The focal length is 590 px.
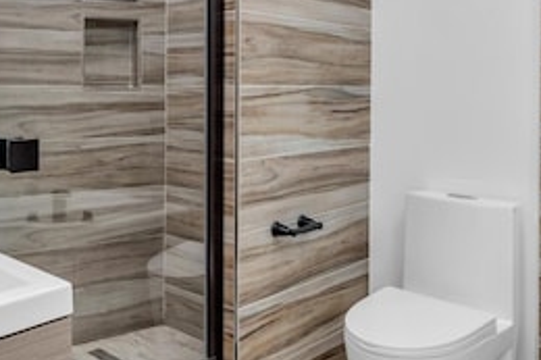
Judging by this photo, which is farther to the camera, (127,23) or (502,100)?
(502,100)

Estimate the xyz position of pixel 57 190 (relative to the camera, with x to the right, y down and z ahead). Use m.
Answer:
(-0.70, 0.03, 1.85)

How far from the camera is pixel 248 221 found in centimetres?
214

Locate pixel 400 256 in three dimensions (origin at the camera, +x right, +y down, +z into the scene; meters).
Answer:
(0.54, 0.31, 2.78)

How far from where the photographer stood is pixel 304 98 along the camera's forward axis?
234cm

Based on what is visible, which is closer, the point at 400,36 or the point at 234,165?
the point at 234,165

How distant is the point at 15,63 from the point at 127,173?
63 centimetres

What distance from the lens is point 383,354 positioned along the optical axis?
2.04 metres

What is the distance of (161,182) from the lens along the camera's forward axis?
2164 millimetres

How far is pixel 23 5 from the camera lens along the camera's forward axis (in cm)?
159

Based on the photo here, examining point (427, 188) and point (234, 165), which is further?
point (427, 188)

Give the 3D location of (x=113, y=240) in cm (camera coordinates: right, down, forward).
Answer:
(-57, 21, 211)

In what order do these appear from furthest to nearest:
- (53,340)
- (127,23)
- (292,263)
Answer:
(292,263) > (127,23) > (53,340)

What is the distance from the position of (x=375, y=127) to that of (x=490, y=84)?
52 centimetres

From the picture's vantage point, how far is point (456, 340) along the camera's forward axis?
211cm

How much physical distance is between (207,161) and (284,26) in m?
0.59

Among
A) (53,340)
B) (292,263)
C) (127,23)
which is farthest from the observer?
(292,263)

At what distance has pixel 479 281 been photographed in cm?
243

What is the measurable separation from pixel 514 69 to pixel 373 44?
596 mm

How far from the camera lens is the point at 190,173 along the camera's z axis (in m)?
2.14

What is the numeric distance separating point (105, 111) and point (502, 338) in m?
1.59

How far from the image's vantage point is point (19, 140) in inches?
64.9

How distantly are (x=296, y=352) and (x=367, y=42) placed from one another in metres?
1.35
